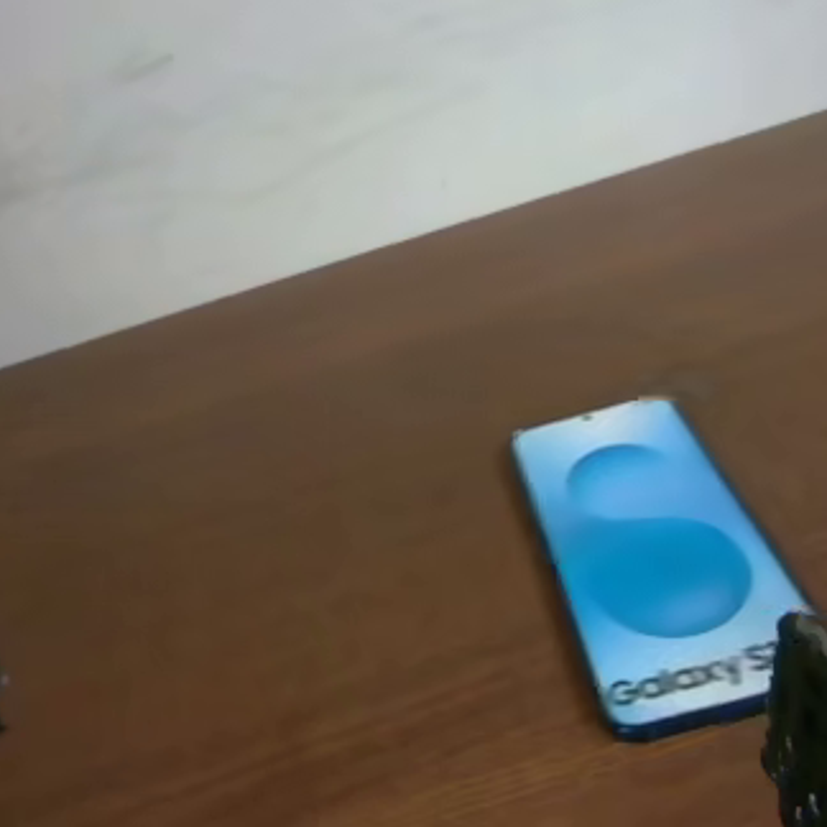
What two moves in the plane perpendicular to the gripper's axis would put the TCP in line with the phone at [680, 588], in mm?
right: 100mm and down: 123mm

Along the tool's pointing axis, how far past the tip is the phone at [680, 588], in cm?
15.6cm

